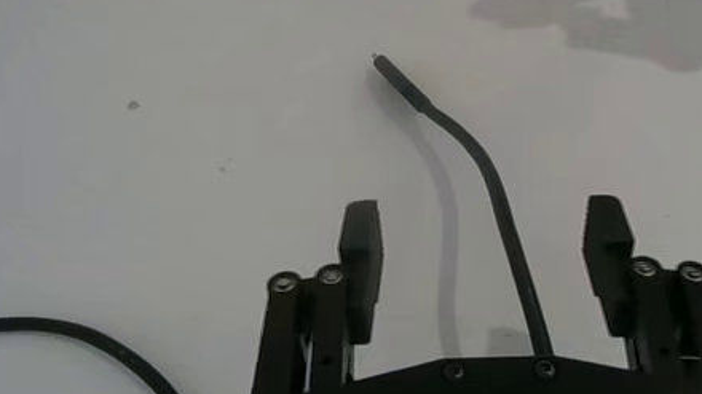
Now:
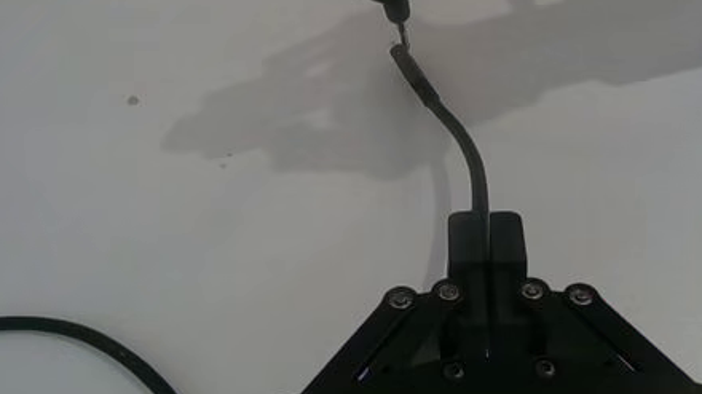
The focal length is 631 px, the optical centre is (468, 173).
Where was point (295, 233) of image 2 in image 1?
[294, 235]
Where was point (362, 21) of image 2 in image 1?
[357, 26]
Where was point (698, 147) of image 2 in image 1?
[689, 152]
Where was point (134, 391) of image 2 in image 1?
[135, 391]
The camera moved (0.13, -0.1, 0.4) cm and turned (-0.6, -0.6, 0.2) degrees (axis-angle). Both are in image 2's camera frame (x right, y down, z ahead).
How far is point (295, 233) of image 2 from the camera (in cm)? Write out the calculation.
Match in image 1: (294, 235)
Lens distortion: small
Without the rotation = (294, 235) rotated by (0.6, 0.6, -0.2) degrees = (301, 229)
Disparity in x = 301 - 295 = 6 px, too small to triangulate
Depth by eye ~ 21.5 cm
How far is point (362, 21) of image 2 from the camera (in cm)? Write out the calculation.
Match in image 1: (357, 26)
Lens distortion: small
Without the rotation = (357, 26) rotated by (0.6, 0.6, -0.2) degrees = (363, 20)
Disparity in x = 363 - 362 = 1 px, too small to triangulate
Depth by eye ~ 28.4 cm
